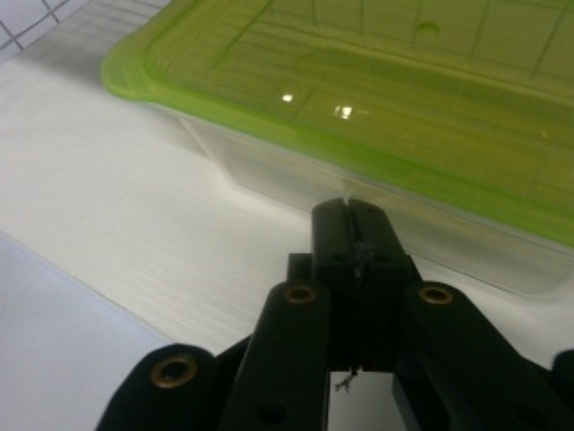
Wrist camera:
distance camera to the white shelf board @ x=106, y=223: 14 centimeters.
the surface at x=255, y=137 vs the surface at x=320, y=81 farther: The surface at x=320, y=81.
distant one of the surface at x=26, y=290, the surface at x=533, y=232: The surface at x=26, y=290.
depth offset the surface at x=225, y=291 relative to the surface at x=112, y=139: -4 centimeters.
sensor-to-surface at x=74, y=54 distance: 20 centimeters.
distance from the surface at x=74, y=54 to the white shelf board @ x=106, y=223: 11 centimeters.
